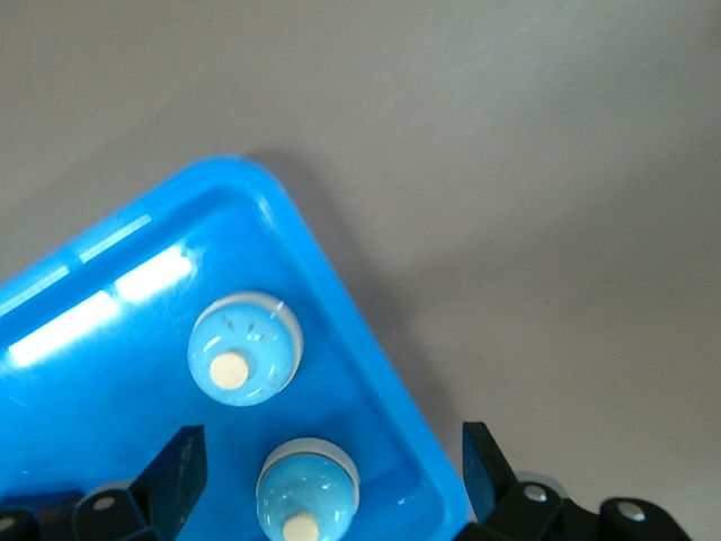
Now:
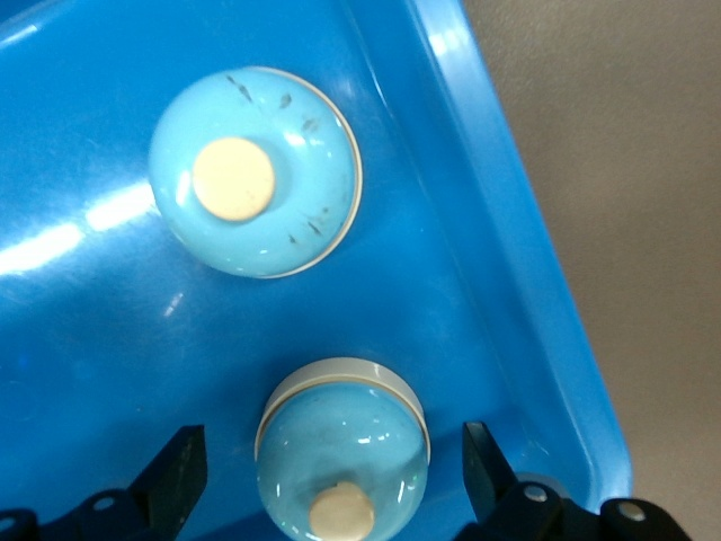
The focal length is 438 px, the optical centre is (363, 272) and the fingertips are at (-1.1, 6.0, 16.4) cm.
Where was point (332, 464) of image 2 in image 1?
[295, 502]
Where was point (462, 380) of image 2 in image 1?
[378, 446]
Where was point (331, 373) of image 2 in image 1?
[297, 449]
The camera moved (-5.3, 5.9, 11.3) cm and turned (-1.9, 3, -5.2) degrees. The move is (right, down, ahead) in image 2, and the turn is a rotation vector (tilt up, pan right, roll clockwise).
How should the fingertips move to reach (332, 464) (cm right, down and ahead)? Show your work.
Match in image 1: (295, 502)
Lens distortion: small
With the camera's turn undone = (295, 502) rotated by (1.9, -3, 5.2) degrees = (253, 478)
Parallax in x = 253 - 332 = -79 px
Pixels from centre = 253 - 363 = -110 px
Depth = (focal length * move right - pixels from centre * move ahead) / parallax = (438 * (-5.3) - (-110) * 11.3) / (-79) = (-2321.4 - (-1243)) / (-79) = -1078.4 / (-79) = 13.7 cm
Right of the camera = (x - centre x) * depth / focal length = (332 - 363) * 13.7 / 438 = -1.0 cm
Down from the camera = (y - centre y) * depth / focal length = (464 - 272) * 13.7 / 438 = 6.0 cm
Offset = (right, down, depth) - fingertips = (-1.0, 6.0, 13.7) - (-1.1, 6.0, 16.4) = (0.1, 0.0, -2.7) cm
Would closing now pinch that exact spot? maybe
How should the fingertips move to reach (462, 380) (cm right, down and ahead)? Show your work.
Match in image 1: (378, 446)
Lens distortion: small
With the camera's turn undone = (378, 446) rotated by (1.9, -3, 5.2) degrees = (340, 429)
Parallax in x = 340 - 462 = -122 px
Pixels from centre = 340 - 363 = -23 px
Depth = (focal length * move right - pixels from centre * move ahead) / parallax = (438 * (-5.3) - (-23) * 11.3) / (-122) = (-2321.4 - (-259.9)) / (-122) = -2061.5 / (-122) = 16.9 cm
Right of the camera = (x - centre x) * depth / focal length = (462 - 363) * 16.9 / 438 = 3.8 cm
Down from the camera = (y - centre y) * depth / focal length = (380 - 272) * 16.9 / 438 = 4.2 cm
Offset = (right, down, depth) - fingertips = (3.8, 4.2, 16.9) - (-1.1, 6.0, 16.4) = (4.9, -1.8, 0.5) cm
Would closing now pinch that exact spot? maybe
